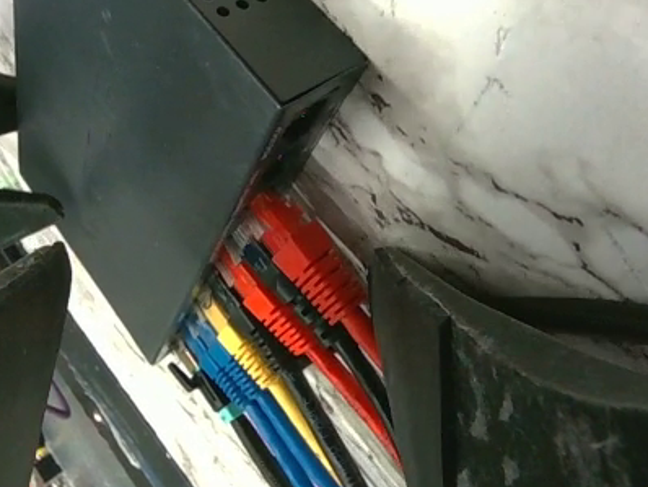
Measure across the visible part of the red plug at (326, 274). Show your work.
True size ≈ 1.3 cm
Endpoints: (302, 293), (347, 260)
Size in pixels = √((347 − 302)² + (293 − 260)²) = 56 px
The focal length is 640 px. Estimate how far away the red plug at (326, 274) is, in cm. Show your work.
Depth = focal length × true size / size in pixels = 640 × 1.3 / 56 = 14.9 cm
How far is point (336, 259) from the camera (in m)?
0.15
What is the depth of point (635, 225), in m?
0.10
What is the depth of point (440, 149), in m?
0.12
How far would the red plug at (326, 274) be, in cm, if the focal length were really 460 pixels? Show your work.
Depth = focal length × true size / size in pixels = 460 × 1.3 / 56 = 10.7 cm
